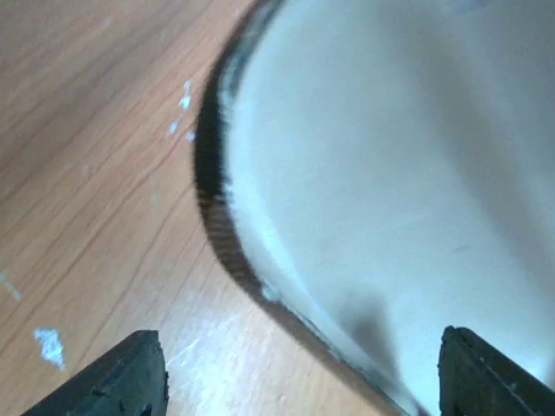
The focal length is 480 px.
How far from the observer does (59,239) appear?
152mm

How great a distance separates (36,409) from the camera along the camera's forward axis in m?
0.066

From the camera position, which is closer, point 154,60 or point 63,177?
point 63,177

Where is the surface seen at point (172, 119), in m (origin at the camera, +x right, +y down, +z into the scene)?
(-0.044, -0.038, 0.203)

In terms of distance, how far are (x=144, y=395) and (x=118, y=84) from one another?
13.3 centimetres

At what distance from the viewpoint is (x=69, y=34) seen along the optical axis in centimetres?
17.7

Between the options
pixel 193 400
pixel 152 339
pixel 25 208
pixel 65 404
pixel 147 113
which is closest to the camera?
pixel 65 404

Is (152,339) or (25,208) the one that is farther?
(25,208)

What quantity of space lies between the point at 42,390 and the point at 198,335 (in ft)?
0.187

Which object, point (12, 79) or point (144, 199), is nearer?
point (12, 79)

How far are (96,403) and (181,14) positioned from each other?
0.199 metres

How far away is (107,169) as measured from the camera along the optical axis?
17.3cm

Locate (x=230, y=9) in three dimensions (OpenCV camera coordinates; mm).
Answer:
(-26, -109, 259)

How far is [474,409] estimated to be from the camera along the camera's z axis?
81mm

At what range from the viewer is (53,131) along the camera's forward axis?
0.161 metres

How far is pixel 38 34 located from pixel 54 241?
0.244 feet

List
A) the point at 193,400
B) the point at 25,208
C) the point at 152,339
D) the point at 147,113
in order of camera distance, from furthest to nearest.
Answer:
the point at 147,113 > the point at 193,400 > the point at 25,208 > the point at 152,339

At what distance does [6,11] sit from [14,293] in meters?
0.095

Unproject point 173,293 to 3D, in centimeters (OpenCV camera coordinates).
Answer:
(-3.8, 3.1, 17.8)

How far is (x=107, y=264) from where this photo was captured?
6.37 inches

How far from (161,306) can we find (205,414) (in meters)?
0.041

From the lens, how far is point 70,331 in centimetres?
14.7

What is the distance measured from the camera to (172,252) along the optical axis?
18.3cm
